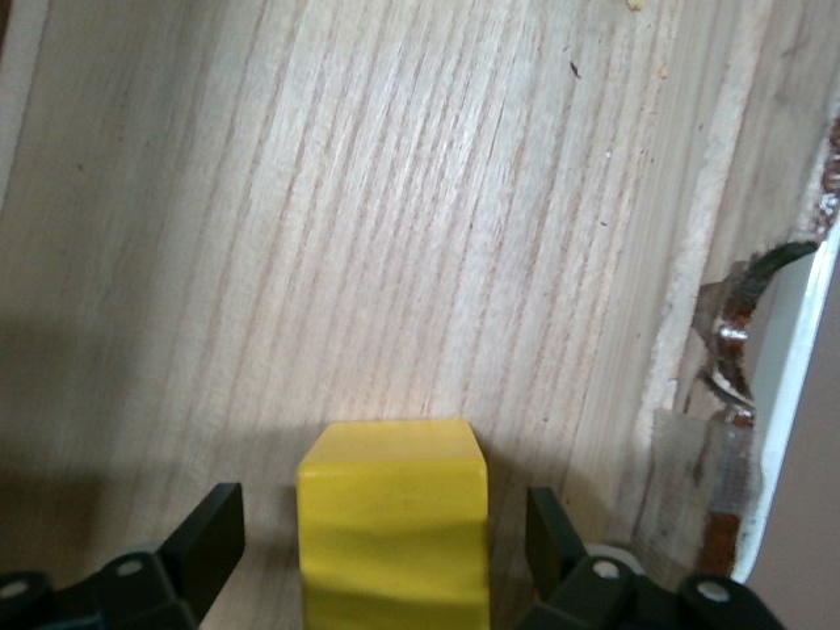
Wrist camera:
What is the Euclidean distance from the gripper fingertips to the block near column 393, row 525 in cm?
2.7 cm
